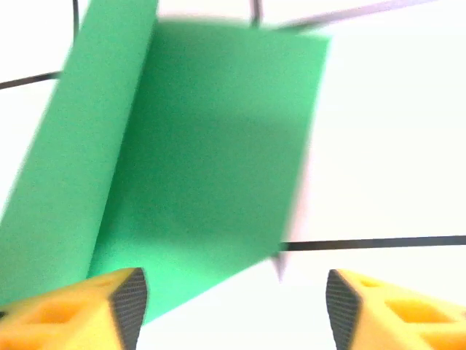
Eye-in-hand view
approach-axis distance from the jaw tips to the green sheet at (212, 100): 7.1 cm
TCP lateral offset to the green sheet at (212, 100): left 1.1 cm
